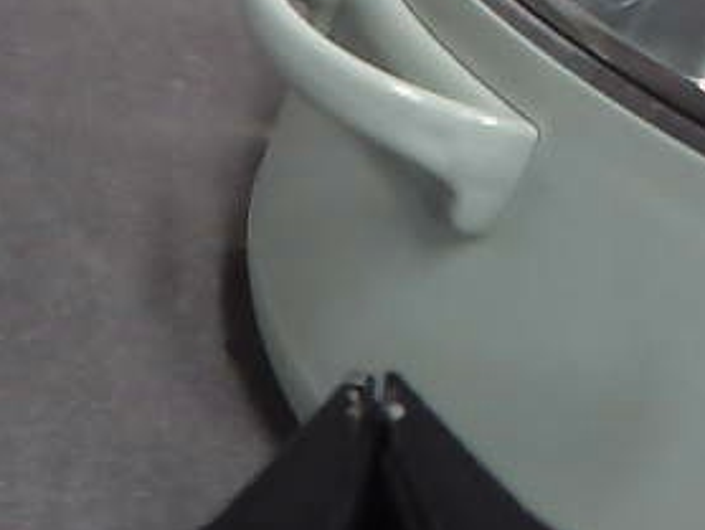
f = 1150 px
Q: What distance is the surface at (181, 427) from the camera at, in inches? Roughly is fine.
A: 11 inches
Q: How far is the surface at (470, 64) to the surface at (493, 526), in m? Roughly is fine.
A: 0.12 metres
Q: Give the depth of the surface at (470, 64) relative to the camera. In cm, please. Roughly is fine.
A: 20 centimetres
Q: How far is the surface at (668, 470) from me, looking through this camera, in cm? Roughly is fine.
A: 20 centimetres
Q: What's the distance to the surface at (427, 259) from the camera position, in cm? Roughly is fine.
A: 21 centimetres
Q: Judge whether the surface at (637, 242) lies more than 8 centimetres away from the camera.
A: yes
